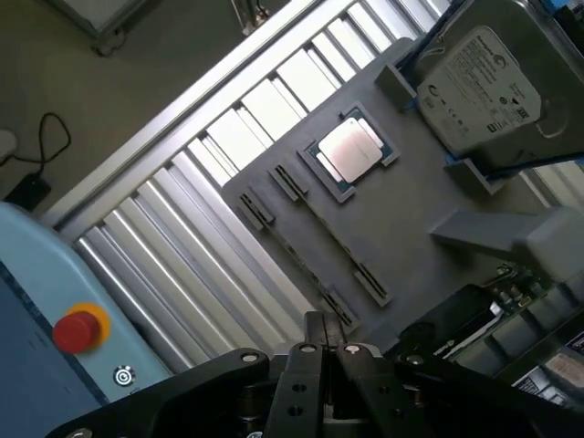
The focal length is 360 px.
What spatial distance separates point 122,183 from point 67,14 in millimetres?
897

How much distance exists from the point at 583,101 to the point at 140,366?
0.33 metres

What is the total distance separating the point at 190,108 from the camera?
1.035 feet

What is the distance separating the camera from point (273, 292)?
1.056 feet

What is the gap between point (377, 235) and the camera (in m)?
0.31

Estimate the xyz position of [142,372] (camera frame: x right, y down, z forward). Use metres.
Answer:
(-0.118, 0.119, 0.283)

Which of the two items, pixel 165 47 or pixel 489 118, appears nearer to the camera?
pixel 489 118

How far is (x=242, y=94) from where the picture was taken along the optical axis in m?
0.31

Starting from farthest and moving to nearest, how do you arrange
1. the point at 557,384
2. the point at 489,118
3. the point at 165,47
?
the point at 165,47 → the point at 557,384 → the point at 489,118

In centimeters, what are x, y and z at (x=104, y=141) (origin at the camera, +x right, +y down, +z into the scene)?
(-61.1, -26.6, 116.7)

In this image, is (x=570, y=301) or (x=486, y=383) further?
(x=570, y=301)

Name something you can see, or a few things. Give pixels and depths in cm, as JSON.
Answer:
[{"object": "grey tray", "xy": [410, 202], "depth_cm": 30.6}, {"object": "thin ram", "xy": [339, 239], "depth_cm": 30.1}]

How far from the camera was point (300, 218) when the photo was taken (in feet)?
1.01

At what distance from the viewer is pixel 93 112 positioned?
1.16 meters

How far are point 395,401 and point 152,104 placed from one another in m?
1.25

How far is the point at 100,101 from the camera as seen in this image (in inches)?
45.69

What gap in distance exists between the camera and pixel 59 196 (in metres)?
1.18

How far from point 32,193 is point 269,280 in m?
1.21
